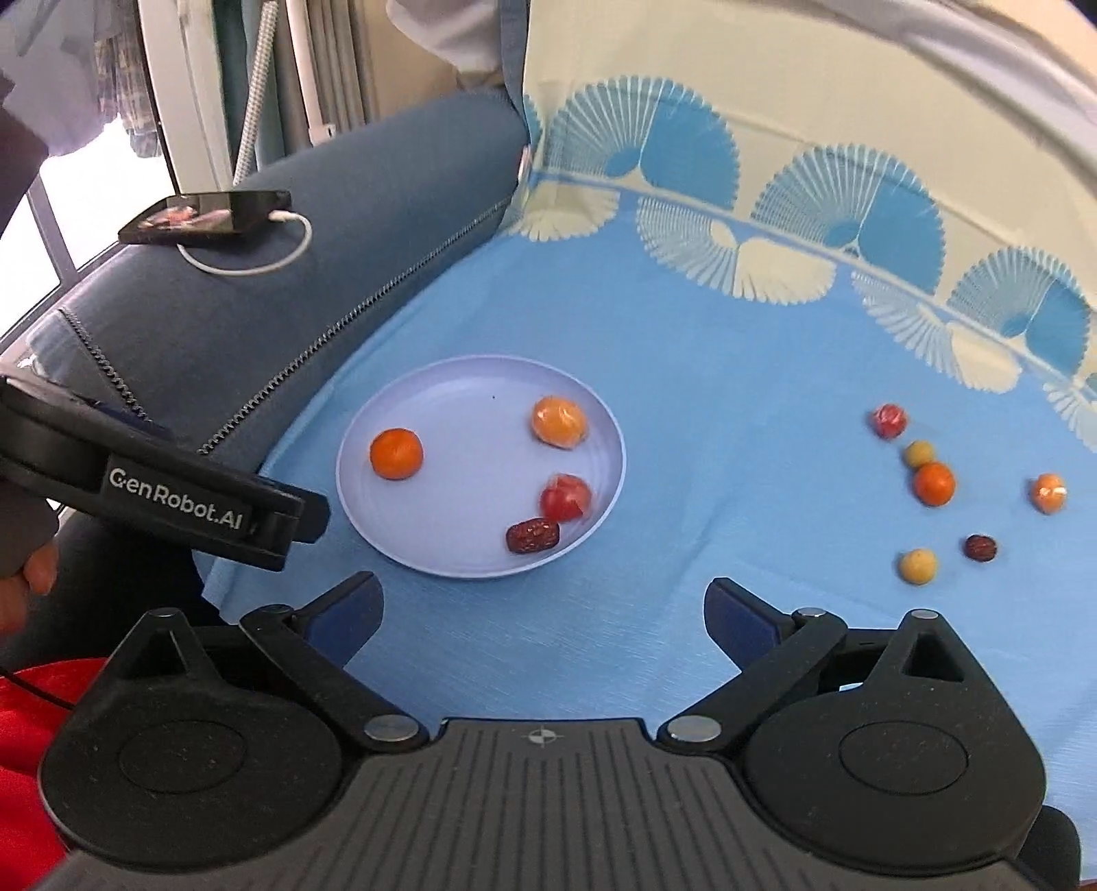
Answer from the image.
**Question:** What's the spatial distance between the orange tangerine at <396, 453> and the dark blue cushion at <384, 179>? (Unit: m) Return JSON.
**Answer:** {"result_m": 0.287}

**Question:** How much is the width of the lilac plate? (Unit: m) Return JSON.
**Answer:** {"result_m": 0.197}

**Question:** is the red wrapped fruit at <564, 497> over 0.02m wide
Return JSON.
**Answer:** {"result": true}

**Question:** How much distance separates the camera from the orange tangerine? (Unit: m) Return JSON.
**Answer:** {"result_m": 0.339}

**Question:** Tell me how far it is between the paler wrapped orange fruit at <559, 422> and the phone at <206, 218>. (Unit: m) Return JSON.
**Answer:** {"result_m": 0.325}

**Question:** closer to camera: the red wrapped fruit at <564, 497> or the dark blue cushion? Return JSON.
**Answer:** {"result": "red wrapped fruit"}

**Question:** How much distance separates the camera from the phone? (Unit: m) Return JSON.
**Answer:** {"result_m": 0.304}

